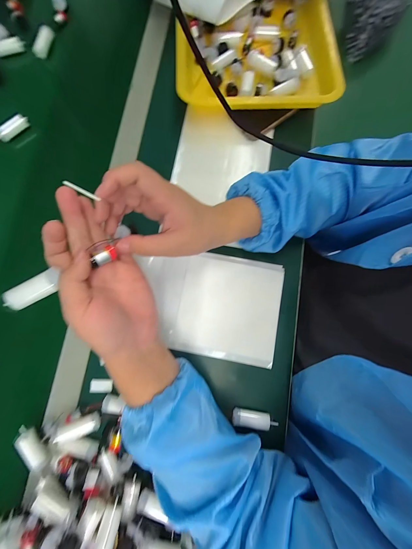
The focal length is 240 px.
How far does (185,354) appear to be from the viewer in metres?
0.346

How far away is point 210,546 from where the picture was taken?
21.7 centimetres

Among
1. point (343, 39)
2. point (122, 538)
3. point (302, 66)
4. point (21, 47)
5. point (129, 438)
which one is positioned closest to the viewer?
point (129, 438)

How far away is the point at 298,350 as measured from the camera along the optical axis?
34.4 centimetres

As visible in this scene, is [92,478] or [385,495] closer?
[385,495]

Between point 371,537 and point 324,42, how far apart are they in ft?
2.116

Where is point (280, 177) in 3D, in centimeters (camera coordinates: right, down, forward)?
(9.4, -12.4, 30.2)

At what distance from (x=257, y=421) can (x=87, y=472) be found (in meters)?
0.222

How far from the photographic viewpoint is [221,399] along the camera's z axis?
33.4 cm

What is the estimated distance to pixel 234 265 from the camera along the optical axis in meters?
0.370

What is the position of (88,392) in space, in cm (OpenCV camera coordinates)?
(-16.7, 16.8, 33.8)

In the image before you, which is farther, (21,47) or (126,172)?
(21,47)

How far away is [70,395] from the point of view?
339 millimetres

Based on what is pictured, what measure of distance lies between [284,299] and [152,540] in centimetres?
34.2

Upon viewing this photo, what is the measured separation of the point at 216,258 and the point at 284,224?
0.113 metres

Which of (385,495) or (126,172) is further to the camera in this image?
(126,172)

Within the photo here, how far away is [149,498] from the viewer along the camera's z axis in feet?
0.943

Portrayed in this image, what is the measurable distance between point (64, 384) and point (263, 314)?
31.1 cm

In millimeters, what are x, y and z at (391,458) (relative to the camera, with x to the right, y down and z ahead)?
(123, 121, 157)

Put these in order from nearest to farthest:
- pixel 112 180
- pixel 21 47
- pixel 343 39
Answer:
1. pixel 112 180
2. pixel 21 47
3. pixel 343 39

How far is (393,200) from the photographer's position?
263 mm

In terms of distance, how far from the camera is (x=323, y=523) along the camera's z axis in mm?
189

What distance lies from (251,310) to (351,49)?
1866 mm
